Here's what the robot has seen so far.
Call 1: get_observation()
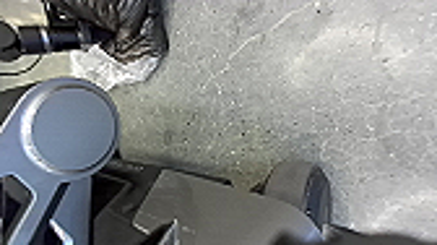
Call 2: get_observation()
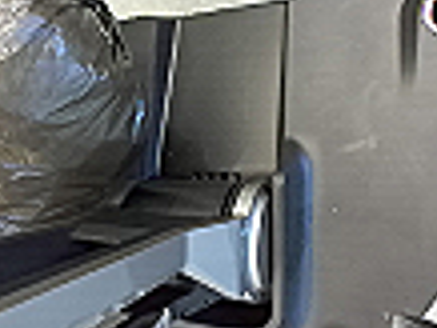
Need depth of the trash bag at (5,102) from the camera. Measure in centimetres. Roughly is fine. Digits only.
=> 26
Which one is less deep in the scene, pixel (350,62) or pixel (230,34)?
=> pixel (350,62)
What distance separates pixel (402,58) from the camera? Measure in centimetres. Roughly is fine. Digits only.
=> 37
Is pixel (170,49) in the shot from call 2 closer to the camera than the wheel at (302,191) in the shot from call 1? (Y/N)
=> N
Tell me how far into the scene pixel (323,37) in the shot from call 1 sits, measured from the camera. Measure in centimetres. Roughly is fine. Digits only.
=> 35
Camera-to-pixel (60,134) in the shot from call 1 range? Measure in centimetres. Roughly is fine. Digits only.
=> 27
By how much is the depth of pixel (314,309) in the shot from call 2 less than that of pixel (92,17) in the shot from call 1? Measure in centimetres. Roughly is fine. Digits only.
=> 10
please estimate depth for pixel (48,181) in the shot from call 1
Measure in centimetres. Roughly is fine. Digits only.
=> 26
